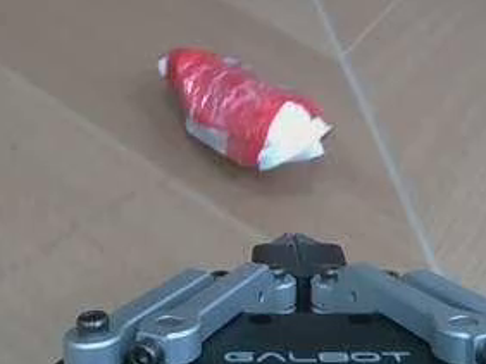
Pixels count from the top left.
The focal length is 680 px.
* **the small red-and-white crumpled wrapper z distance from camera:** 33 cm
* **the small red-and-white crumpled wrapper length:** 10 cm
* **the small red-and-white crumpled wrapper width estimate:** 4 cm
